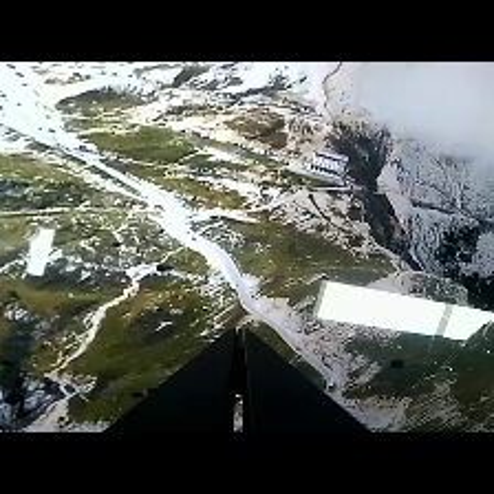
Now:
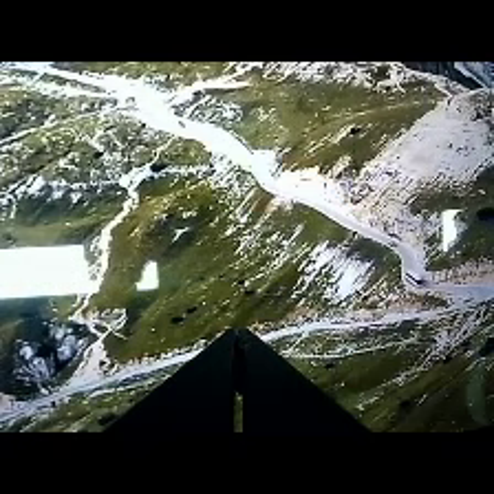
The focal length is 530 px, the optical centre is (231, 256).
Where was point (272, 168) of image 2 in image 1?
[253, 291]
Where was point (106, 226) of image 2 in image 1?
[104, 304]
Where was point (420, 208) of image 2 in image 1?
[352, 348]
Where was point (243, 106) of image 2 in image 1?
[247, 237]
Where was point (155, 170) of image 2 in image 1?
[160, 270]
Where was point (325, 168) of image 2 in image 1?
[293, 301]
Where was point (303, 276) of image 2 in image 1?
hidden
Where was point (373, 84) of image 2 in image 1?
[348, 248]
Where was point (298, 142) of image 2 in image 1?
[280, 276]
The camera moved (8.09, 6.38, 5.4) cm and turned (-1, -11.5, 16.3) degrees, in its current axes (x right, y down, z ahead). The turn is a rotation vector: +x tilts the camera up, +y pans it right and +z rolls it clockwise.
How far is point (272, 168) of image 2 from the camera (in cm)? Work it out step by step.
Same point in image 1: (253, 291)
Lens distortion: small
Without the rotation = (253, 291) rotated by (1, 11.5, -16.3) degrees = (368, 260)
Disparity in x = 368 - 272 = 96 px
Pixels from centre = 368 - 231 = 137 px
Depth = (focal length × move right - pixels from centre × move ahead) / disparity = (530 × 8.09 - 137 × 5.4) / 96 = (4287.7 - 739.8) / 96 = 3547.9 / 96 = 37.0 cm
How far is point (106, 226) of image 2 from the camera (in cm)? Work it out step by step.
Same point in image 1: (104, 304)
Lens distortion: small
Without the rotation = (104, 304) rotated by (1, 11.5, -16.3) degrees = (228, 312)
Disparity in x = 228 - 106 = 122 px
Pixels from centre = 228 - 231 = -3 px
Depth = (focal length × move right - pixels from centre × move ahead) / disparity = (530 × 8.09 - (-3) × 5.4) / 122 = (4287.7 - (-16.2)) / 122 = 4303.9 / 122 = 35.3 cm
